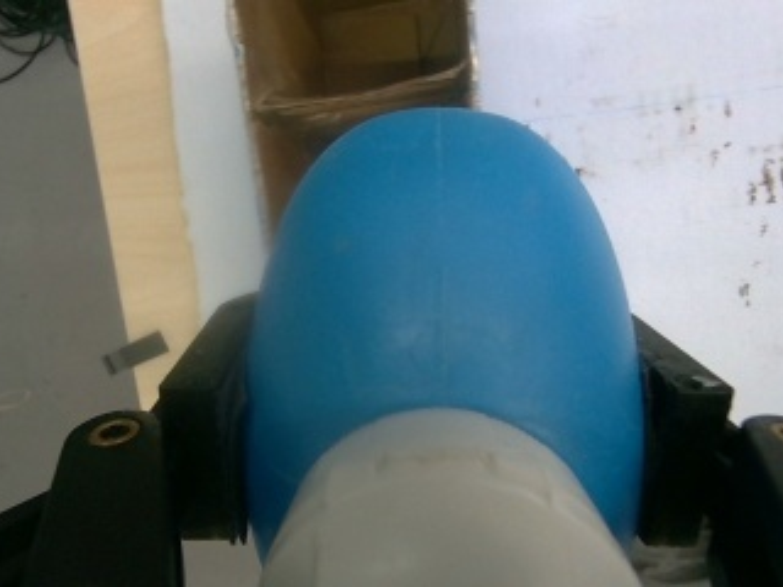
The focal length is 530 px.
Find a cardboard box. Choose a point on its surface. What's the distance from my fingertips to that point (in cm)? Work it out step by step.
Where the fingertips would meet: pixel (407, 329), depth: about 11.4 cm
Cardboard box: pixel (346, 59), depth: about 38.6 cm
Forward = object depth - fingertip depth = 38.6 - 11.4 = 27.2 cm
Right of the fingertips: about -2.2 cm
Down from the fingertips: about -17.8 cm
Distance = sqrt(forward^2 + right^2 + down^2) = sqrt(27.2^2 + (-2.2)^2 + (-17.8)^2) = 32.6 cm
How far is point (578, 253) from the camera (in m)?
0.078
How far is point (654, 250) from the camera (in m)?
0.381
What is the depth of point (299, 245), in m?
0.080
